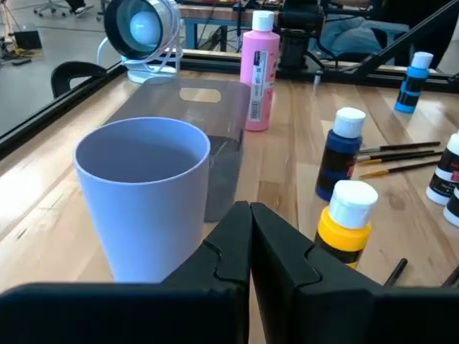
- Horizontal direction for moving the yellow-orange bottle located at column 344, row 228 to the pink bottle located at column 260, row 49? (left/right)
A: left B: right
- A
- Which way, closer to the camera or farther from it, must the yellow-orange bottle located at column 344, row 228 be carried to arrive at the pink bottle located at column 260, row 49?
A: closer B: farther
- B
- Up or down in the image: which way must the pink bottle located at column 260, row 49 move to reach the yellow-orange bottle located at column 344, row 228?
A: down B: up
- A
